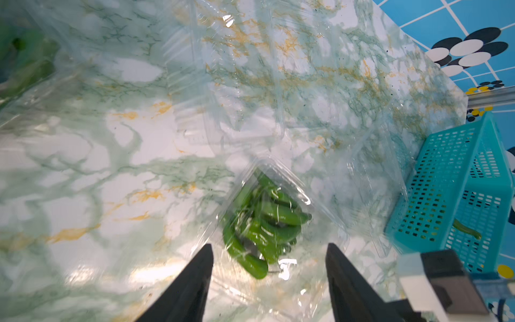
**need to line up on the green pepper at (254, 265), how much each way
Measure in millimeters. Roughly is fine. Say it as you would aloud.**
left: thirteen millimetres, down: one hundred thirty-one millimetres

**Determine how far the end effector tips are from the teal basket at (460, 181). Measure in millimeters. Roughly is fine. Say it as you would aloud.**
four hundred seven millimetres

